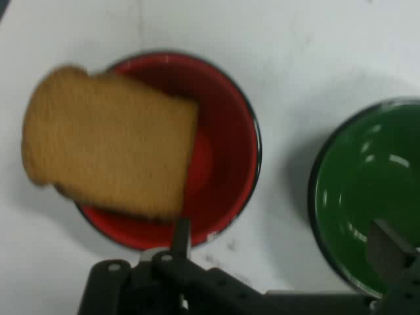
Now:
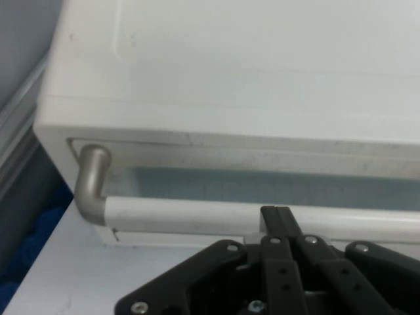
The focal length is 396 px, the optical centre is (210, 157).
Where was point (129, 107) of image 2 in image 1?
out of view
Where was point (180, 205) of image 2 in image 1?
out of view
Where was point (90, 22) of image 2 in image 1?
out of view
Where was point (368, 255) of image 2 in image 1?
on the gripper
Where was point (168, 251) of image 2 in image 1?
out of view
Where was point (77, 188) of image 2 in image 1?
out of view
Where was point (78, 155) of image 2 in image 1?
out of view
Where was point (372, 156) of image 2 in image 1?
out of view
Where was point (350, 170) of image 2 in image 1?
out of view
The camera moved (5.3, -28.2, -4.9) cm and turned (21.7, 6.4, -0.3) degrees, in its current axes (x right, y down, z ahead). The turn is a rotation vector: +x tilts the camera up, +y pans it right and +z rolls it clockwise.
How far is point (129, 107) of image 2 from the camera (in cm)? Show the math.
Same point in image 1: out of view, so can't triangulate
Estimated depth ~ 25.8 cm
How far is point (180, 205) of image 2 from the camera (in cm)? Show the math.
Same point in image 1: out of view, so can't triangulate
Estimated depth ~ 25.2 cm
